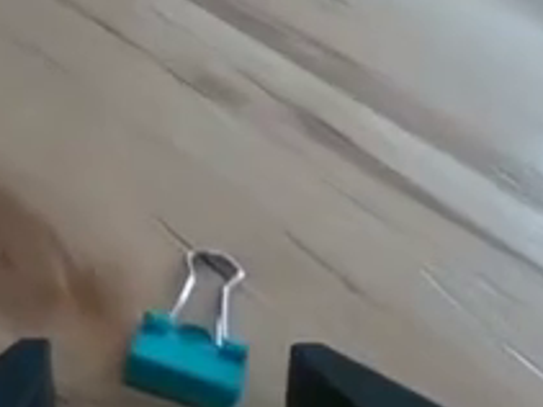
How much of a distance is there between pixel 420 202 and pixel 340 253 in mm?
18

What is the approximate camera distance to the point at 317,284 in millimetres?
129

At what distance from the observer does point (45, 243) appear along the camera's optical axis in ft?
0.398

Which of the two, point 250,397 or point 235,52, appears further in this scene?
point 235,52

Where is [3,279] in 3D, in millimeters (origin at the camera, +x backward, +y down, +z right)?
(-116, 11, -38)

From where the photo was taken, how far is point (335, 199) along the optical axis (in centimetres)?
14.0

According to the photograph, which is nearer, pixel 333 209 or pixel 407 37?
pixel 333 209

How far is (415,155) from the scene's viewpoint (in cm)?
15.0

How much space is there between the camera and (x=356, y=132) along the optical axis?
0.150 meters

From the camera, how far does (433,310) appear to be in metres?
0.131

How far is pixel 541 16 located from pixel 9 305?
0.401ft

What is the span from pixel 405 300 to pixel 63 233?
0.170ft

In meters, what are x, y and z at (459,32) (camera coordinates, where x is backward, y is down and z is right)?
(-0.172, -0.033, 0.035)

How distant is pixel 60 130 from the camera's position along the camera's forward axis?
135 mm

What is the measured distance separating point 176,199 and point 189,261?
0.038 feet

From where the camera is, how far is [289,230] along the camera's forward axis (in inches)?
5.26

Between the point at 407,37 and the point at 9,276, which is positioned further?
the point at 407,37

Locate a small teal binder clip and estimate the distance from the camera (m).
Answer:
(186, 359), 0.111 m
